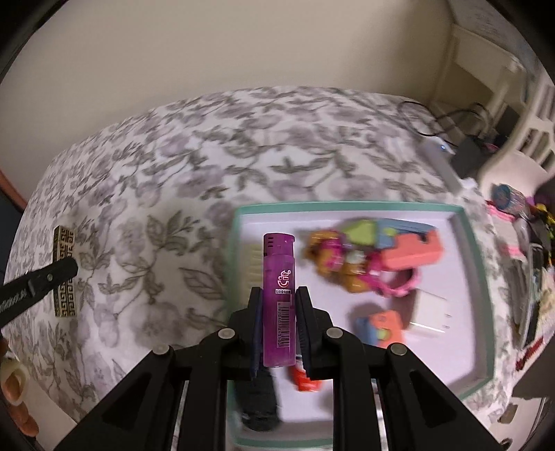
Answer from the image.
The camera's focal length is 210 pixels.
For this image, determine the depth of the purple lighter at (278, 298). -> 114 millimetres from the camera.
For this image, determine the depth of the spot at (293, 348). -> 106 millimetres from the camera.
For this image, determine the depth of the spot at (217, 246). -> 227 millimetres from the camera.
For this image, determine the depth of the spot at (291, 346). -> 106 millimetres from the camera.
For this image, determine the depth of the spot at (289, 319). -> 110 millimetres from the camera.
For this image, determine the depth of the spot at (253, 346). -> 75 millimetres from the camera.
